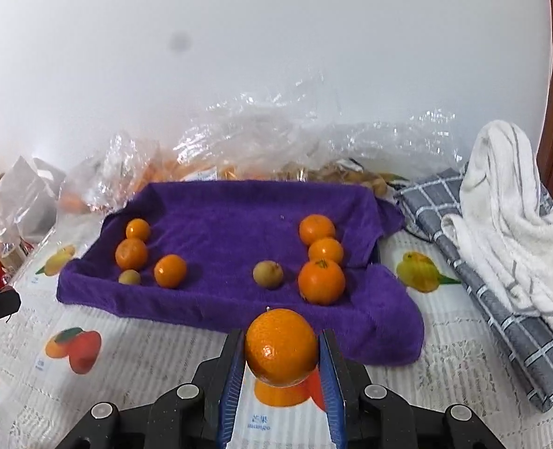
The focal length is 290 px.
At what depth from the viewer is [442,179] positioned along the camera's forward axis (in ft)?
1.14

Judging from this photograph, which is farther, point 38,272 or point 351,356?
point 38,272

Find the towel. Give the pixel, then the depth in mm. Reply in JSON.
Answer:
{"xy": [229, 222], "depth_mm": 368}

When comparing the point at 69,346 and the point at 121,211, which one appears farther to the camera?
the point at 121,211

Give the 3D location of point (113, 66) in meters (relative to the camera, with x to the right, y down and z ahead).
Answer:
(-0.306, -0.313, 0.425)

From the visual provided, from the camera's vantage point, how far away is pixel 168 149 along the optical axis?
1.481 feet

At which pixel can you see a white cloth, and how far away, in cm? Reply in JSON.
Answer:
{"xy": [514, 222], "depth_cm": 21.2}

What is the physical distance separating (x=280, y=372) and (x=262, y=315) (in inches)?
0.99

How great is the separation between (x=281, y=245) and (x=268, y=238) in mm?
20

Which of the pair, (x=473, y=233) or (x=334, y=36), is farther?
(x=334, y=36)

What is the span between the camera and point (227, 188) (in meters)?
0.40

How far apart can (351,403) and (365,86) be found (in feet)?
1.50

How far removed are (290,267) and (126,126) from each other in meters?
0.45

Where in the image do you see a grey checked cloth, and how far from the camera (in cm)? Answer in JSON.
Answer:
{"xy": [523, 320], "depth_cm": 18.0}

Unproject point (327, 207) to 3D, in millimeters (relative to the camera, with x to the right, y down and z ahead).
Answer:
(65, -22, 362)

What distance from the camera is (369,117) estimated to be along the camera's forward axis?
43.4 centimetres

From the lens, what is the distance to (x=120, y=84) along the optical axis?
0.45 m

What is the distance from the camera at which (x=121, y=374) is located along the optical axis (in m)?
0.20

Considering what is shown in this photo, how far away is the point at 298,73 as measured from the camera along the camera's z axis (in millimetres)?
414

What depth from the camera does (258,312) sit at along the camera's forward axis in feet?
0.72
